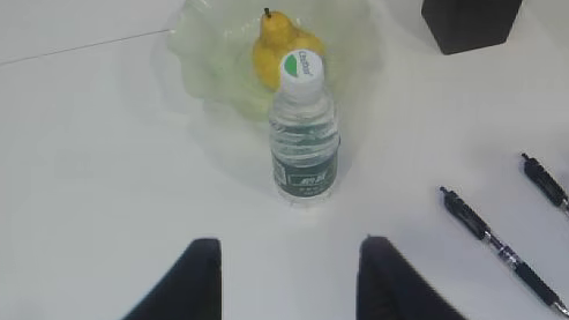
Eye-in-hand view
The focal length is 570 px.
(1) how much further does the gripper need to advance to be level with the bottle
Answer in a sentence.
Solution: Moving straight along its axis, the tool tip reaches the level of the bottle after 303 mm.
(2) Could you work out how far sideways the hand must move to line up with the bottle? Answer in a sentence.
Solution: The lateral shift required before the jaws line up with the bottle is 16 mm to the right.
